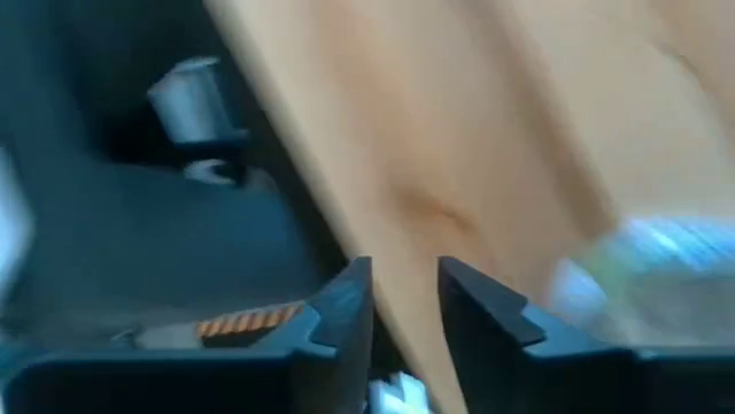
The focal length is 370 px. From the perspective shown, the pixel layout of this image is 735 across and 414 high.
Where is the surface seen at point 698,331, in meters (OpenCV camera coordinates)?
(0.108, 0.041, 0.123)

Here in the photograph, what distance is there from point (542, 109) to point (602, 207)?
0.128 ft

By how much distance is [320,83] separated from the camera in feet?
0.49

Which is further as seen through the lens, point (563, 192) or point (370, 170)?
point (370, 170)

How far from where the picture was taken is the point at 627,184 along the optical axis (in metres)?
0.12

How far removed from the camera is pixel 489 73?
0.422ft

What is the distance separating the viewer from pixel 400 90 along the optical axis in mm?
139

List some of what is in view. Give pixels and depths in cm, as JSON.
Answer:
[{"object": "blurred can", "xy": [655, 270], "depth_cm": 12.4}]

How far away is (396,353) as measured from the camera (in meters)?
0.16

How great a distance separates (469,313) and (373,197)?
0.258 feet

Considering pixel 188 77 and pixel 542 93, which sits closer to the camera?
pixel 542 93

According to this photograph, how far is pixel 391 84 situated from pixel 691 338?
136 millimetres

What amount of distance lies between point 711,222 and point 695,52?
5.3 centimetres

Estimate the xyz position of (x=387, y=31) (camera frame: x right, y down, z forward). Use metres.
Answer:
(0.004, -0.065, 0.137)

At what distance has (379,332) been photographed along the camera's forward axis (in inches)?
6.42

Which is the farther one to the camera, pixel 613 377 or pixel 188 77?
pixel 188 77

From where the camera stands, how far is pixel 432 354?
15.7 centimetres

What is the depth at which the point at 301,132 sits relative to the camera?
15.5cm
